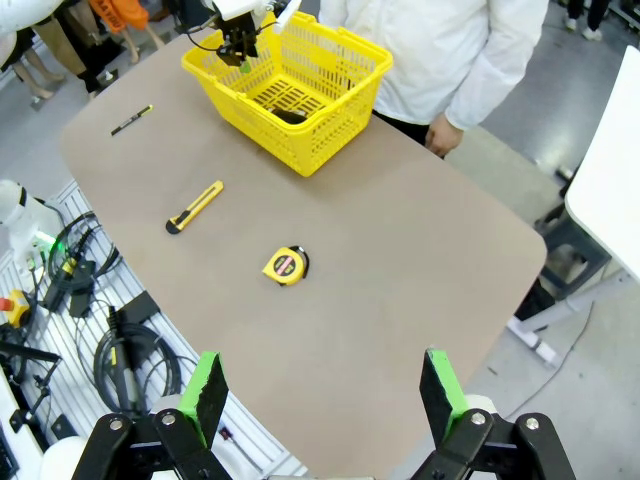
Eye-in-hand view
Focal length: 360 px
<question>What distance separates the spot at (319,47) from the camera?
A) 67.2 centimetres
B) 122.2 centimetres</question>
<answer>A</answer>
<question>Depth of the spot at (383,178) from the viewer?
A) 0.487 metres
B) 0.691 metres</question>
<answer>B</answer>
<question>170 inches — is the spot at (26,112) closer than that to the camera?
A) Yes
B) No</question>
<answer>A</answer>
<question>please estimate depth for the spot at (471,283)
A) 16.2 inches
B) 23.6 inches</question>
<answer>B</answer>
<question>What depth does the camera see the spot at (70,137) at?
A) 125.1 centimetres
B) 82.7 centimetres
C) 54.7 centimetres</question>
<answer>B</answer>
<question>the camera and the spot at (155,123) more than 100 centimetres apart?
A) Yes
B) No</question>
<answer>B</answer>
